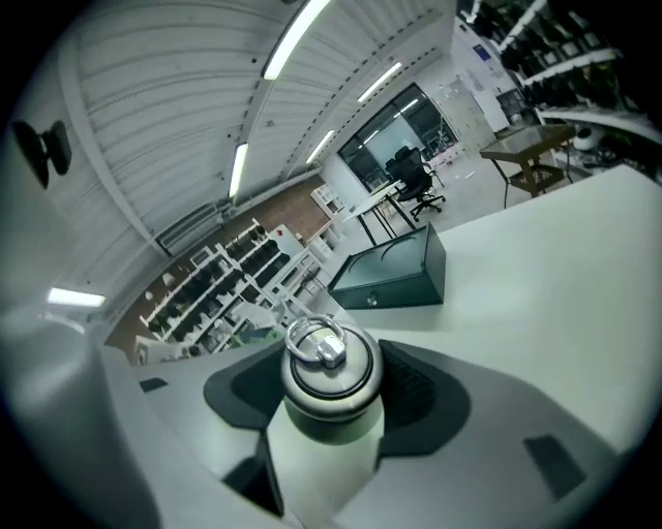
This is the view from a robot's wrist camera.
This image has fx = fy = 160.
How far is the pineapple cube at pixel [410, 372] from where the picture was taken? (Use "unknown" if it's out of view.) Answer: unknown
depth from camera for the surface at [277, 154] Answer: 3.24 m
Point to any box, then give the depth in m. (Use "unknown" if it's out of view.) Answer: [398, 274], 0.25 m
